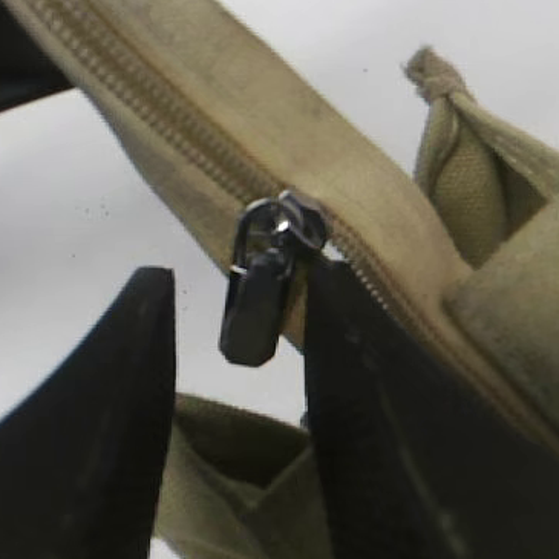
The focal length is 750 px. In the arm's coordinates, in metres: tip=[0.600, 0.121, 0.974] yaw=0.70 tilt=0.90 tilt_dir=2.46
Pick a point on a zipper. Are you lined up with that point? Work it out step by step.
Zipper: at (141, 104)
Spot straight below the gripper: (243, 326)
Offset right in the image ≈ -0.007 m
Offset up in the image ≈ 0.023 m
Image right, in the arm's axes = (cos(yaw), sin(yaw)) = (cos(0.70), sin(0.70)) = (0.765, 0.644)
Image up, in the arm's axes = (-sin(yaw), cos(yaw)) = (-0.644, 0.765)
Move = offset right × image right + offset up × image up = -0.007 × (0.765, 0.644) + 0.023 × (-0.644, 0.765) = (-0.020, 0.013) m
Goal = tip + move = (0.600, 0.121) + (-0.020, 0.013) = (0.580, 0.134) m
Length of the move = √((-0.020)² + 0.013²) = 0.024 m
Lined up (within 0.02 m)? 0.024 ≥ 0.02, so no
